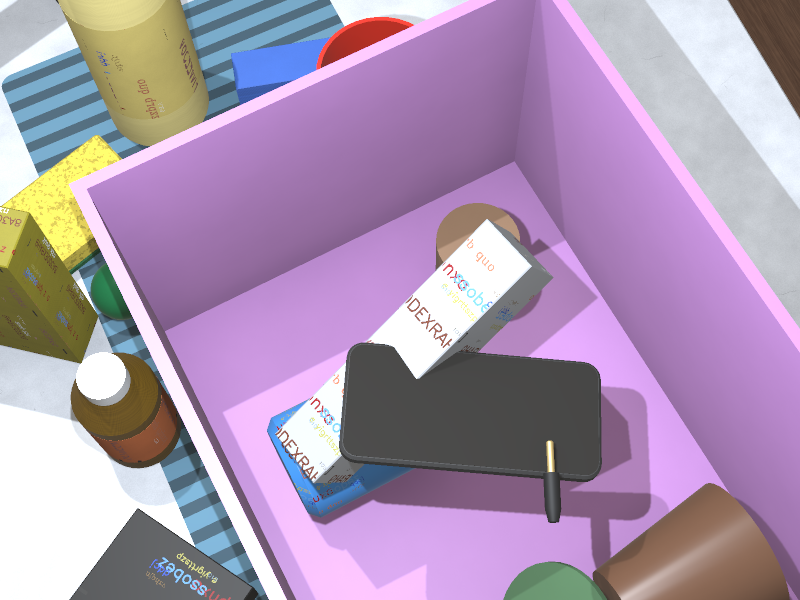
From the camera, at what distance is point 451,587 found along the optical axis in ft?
2.634

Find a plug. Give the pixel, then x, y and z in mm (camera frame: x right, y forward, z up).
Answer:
(552,487), at (82, 669, -101)

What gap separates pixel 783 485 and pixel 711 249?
16.0 centimetres

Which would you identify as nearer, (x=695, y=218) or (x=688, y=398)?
(x=695, y=218)

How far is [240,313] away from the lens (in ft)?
2.884

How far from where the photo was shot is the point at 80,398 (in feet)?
2.504

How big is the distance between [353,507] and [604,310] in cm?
22.5

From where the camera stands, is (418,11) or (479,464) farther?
(418,11)

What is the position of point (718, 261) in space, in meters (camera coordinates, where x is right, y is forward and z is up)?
(0.173, 0.670, 0.021)

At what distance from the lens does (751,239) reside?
898 millimetres

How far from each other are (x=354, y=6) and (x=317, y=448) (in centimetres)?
41.6

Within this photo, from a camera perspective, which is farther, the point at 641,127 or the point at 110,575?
the point at 110,575

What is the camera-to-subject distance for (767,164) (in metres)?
0.921

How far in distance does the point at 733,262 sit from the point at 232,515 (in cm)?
29.1

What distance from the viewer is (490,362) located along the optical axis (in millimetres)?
706

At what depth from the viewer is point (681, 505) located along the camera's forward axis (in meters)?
0.763

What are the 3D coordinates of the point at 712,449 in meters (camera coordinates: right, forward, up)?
(0.206, 0.814, -0.098)

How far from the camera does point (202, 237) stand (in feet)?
2.577

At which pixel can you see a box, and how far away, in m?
[426,335], 0.698 m
